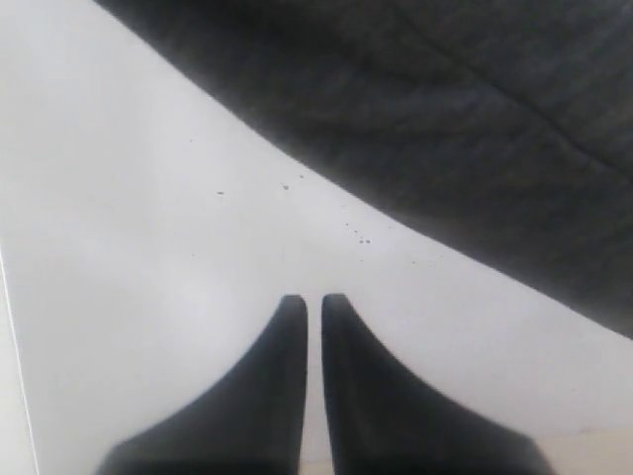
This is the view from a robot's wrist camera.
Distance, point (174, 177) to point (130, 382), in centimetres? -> 29.4 cm
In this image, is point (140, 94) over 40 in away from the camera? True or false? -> False
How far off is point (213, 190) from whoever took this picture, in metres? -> 0.617 m
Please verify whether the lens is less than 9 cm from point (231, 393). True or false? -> True
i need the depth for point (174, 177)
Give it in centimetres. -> 61.0 cm
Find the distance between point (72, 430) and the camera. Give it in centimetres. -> 68.6 cm
